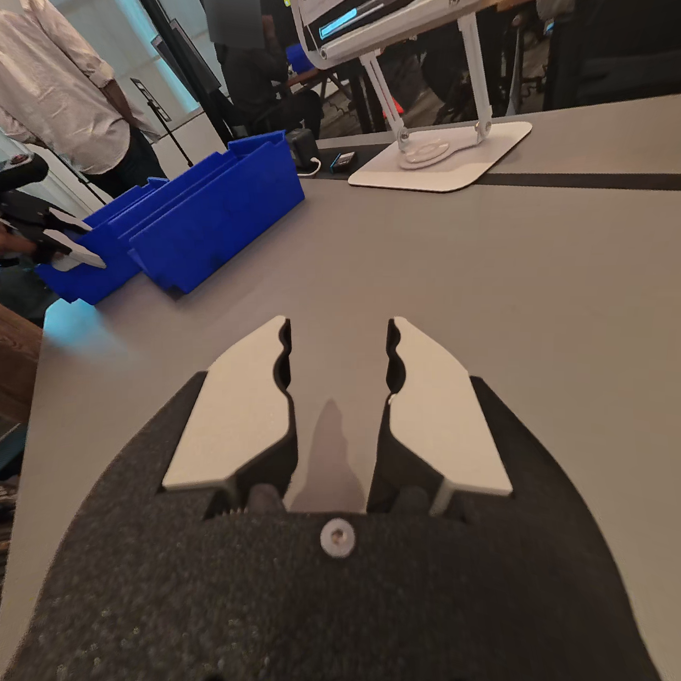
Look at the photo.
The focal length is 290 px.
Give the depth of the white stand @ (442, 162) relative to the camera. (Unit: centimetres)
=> Roughly 39.5 centimetres.
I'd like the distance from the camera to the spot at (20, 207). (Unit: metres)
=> About 0.441 metres.
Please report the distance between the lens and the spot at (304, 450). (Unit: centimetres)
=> It's 20.3 centimetres away.
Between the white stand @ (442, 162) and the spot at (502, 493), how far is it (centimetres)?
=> Roughly 44.8 centimetres in a straight line.
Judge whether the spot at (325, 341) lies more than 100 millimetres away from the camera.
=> yes
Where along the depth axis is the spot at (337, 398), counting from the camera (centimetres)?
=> Close to 22.0 centimetres.
